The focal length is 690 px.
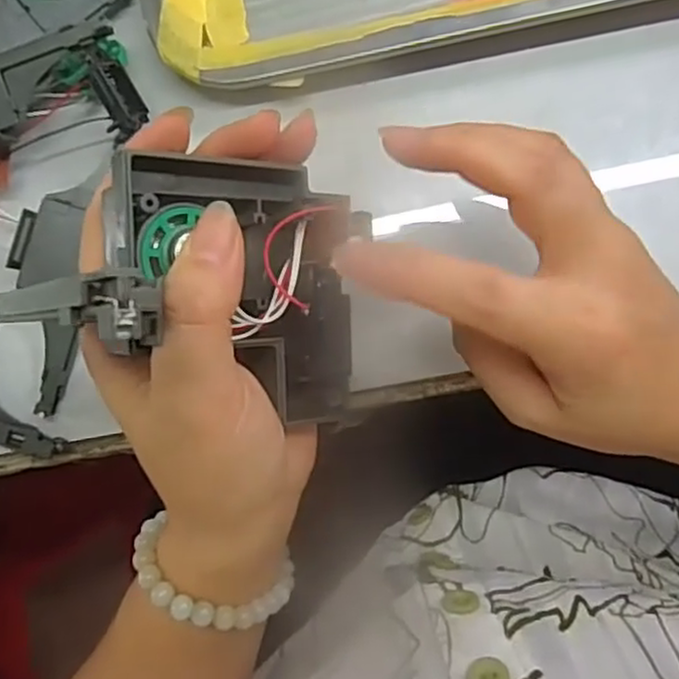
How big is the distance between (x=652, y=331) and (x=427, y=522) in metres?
0.15

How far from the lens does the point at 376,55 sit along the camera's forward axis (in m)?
0.28

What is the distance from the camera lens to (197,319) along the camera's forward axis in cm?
17.7

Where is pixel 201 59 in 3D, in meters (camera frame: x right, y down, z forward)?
(-0.060, -0.121, 0.286)

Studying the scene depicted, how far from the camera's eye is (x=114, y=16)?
30.1 cm

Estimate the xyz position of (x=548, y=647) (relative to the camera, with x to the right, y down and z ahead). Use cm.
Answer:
(6.5, 9.5, 22.4)

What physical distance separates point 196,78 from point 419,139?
138mm

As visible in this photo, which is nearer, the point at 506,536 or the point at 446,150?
the point at 446,150

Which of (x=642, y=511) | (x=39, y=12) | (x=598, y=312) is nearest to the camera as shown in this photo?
(x=598, y=312)

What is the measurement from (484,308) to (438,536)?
164mm

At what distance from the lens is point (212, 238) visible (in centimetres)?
18.4

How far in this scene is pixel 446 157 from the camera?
0.19 m

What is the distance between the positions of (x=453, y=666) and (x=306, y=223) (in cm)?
14.7

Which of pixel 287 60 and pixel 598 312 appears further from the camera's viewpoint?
pixel 287 60

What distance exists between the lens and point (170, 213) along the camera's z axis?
19.1cm

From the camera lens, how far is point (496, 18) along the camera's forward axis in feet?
0.90

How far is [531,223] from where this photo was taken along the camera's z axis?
19.3cm

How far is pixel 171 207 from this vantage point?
19.1cm

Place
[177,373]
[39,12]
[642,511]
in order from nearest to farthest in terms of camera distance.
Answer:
[177,373] < [39,12] < [642,511]

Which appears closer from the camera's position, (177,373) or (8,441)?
(177,373)

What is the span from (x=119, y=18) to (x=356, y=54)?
0.374 feet

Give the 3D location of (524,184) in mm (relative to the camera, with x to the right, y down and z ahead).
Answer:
(51, -43, 187)

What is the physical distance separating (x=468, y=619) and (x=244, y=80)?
0.740 ft
